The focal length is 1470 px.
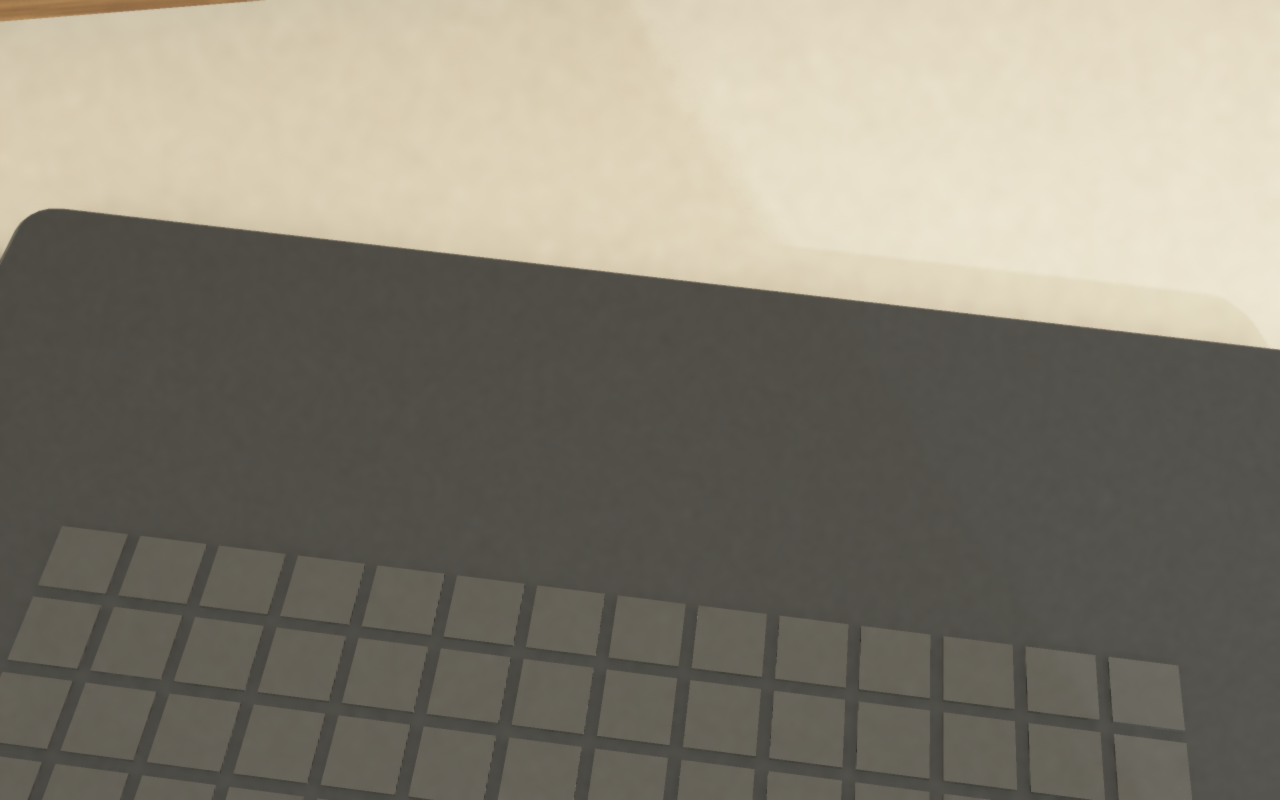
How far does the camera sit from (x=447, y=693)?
32.7cm

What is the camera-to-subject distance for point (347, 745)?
0.319 meters

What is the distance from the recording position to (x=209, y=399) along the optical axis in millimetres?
372

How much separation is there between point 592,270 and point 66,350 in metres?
0.139

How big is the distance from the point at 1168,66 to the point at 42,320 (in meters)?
0.353

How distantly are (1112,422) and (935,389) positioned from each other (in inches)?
1.80

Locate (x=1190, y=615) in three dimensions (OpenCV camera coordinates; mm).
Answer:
(130, 51, 346)

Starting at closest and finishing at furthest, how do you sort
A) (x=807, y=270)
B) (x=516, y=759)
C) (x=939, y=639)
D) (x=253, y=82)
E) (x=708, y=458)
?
(x=516, y=759) < (x=939, y=639) < (x=708, y=458) < (x=807, y=270) < (x=253, y=82)

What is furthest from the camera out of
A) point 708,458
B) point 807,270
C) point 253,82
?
point 253,82

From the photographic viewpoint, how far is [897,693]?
331 mm

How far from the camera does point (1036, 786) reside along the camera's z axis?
319mm

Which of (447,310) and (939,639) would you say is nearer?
(939,639)

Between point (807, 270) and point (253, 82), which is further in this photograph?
point (253, 82)

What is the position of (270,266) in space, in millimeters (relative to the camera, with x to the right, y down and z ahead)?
(-100, -36, 399)

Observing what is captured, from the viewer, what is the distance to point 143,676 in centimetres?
32.6

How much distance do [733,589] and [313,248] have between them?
15.2cm

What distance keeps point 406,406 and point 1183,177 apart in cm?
24.8

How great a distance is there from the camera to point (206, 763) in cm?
31.5

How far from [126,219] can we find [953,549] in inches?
9.46

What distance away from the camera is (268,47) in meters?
0.467

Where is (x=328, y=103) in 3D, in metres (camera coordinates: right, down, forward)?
(-0.096, -0.092, 0.454)

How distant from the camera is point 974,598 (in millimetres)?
347

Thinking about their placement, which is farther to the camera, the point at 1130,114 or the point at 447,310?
the point at 1130,114
